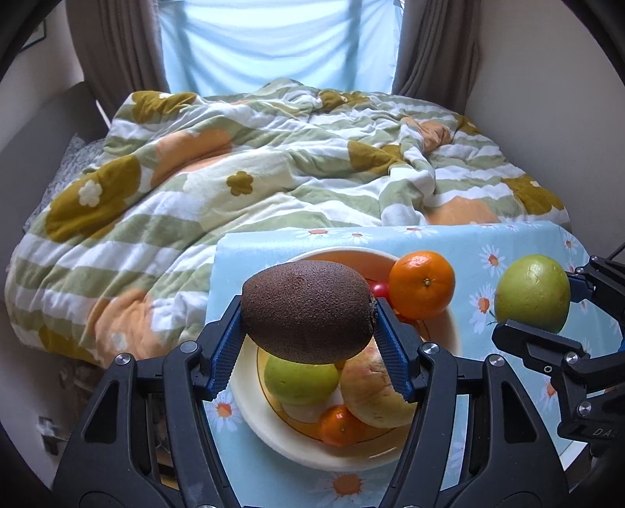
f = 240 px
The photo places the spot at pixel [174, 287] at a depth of 42.5 centimetres.
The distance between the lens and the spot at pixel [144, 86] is 81.2 centimetres.
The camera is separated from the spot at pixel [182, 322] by 37.9 centimetres.
